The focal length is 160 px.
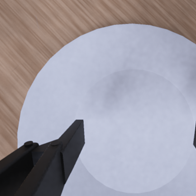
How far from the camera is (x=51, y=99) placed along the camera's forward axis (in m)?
0.180

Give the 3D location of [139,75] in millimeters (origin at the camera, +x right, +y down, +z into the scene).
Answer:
(48, -26, 183)

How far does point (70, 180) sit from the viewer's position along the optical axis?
0.168m

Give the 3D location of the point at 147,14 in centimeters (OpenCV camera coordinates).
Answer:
(6.3, -10.6, 19.9)

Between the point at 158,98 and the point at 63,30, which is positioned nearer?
the point at 158,98

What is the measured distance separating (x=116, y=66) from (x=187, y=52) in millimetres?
82

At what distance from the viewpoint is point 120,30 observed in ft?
0.593

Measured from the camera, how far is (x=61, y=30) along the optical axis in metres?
0.206

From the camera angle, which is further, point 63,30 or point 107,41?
point 63,30

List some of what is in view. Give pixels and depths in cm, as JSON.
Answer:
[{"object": "plate", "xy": [134, 115], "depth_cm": 17.7}]

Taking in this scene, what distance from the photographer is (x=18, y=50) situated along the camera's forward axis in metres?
0.206

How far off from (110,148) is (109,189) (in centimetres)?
4.0

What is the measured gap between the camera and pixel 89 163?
0.174m

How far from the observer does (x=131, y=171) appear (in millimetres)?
168

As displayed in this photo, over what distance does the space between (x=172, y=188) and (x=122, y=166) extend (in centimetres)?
5.6

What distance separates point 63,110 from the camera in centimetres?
18.1

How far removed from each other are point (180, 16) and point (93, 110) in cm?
16.1
